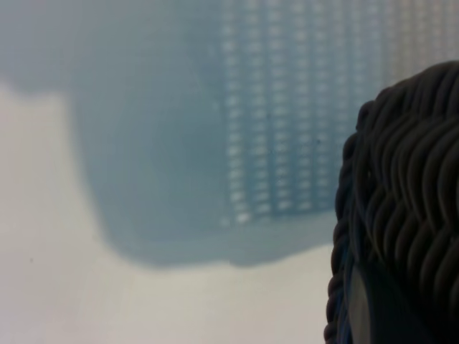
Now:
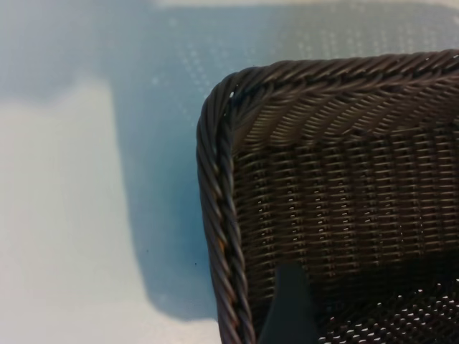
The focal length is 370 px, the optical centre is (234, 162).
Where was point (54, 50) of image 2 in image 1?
out of view
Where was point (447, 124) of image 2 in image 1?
out of view
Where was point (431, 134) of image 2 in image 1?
out of view
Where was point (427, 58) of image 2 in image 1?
out of view
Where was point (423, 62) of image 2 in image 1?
out of view
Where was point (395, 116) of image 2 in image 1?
out of view
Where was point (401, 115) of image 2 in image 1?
out of view
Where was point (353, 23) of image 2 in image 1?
out of view
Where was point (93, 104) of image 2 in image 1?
out of view
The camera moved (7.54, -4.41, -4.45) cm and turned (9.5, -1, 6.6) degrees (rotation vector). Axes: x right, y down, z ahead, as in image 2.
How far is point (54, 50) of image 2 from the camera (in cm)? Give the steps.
Match in image 1: out of view, so can't triangulate
Estimated depth ≈ 20.3 cm
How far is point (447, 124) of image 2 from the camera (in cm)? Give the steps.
Match in image 1: out of view, so can't triangulate
Estimated depth ≈ 27.1 cm
